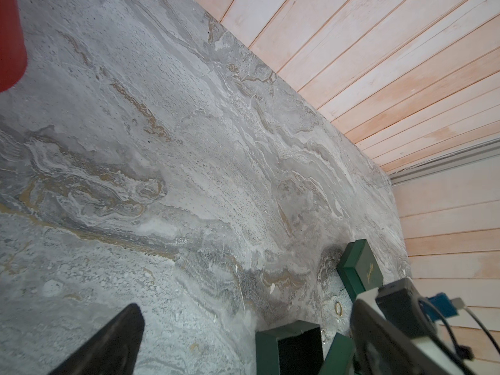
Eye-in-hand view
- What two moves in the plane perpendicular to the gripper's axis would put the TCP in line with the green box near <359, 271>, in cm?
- 18.8 centimeters right / 18.0 centimeters down
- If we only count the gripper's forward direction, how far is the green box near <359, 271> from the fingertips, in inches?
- 7.6 inches
